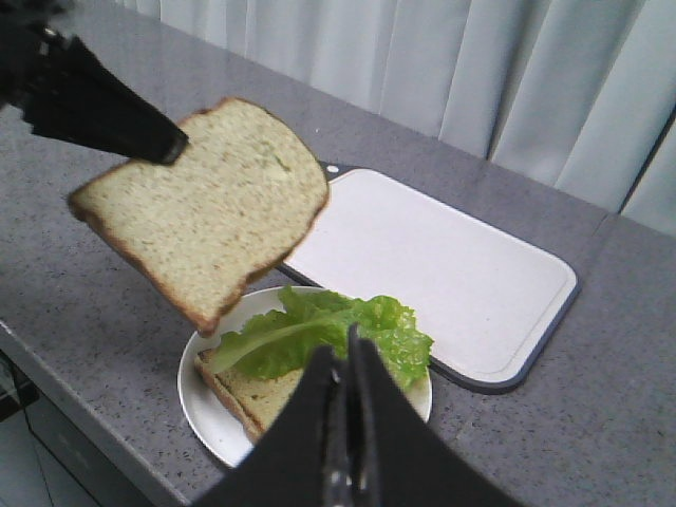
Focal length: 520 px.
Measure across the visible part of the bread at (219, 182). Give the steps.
True size ≈ 13.5 cm
Endpoints: (137, 268), (279, 120)
Size in pixels = √((279 − 137)² + (268 − 120)²) = 205 px
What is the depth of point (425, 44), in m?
0.77
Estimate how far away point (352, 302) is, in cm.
42.3
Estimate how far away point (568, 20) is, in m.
0.65
